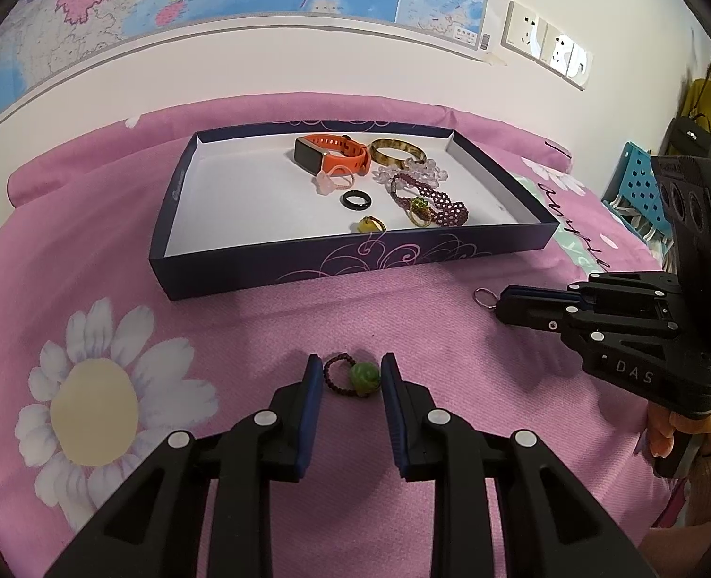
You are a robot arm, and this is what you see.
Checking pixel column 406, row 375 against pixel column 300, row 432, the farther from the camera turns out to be pixel column 406, row 375.
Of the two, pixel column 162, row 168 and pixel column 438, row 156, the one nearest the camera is pixel column 162, row 168.
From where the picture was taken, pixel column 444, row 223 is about 212 mm away.
